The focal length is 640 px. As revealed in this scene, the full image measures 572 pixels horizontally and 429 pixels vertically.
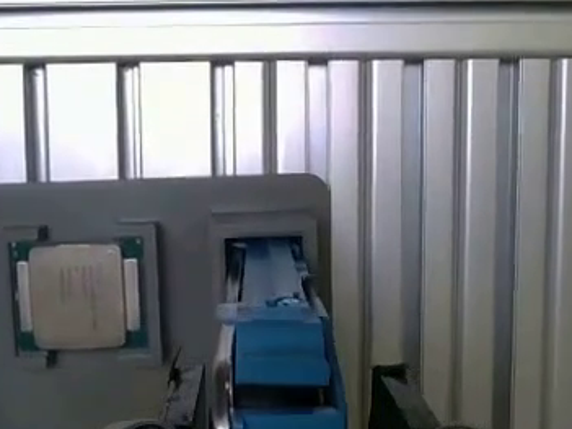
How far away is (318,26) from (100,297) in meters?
0.141

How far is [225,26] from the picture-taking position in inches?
10.29

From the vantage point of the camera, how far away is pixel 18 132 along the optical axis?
261 mm

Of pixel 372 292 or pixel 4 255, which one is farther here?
pixel 372 292

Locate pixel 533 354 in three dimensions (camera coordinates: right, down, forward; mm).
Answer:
(107, 60, 285)

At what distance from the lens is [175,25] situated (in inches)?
10.23

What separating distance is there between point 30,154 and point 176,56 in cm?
7.5

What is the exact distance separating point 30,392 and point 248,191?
12.6cm

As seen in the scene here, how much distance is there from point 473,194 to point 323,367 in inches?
7.05

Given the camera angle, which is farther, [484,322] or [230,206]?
[484,322]

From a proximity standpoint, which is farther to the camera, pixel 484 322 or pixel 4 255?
pixel 484 322

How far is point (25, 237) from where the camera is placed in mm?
250

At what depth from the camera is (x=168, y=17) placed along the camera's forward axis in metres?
0.259

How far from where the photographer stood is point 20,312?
250 millimetres

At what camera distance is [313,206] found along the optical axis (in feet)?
0.872

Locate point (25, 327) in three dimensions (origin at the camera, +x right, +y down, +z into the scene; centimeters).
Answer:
(-10.5, 4.5, 25.0)

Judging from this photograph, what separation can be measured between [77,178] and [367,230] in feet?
0.410

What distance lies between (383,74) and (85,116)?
12.6 centimetres

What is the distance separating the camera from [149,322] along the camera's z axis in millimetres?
254

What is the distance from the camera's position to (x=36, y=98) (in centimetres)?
26.1

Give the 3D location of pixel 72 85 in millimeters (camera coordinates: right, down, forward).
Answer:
(-90, -54, 260)
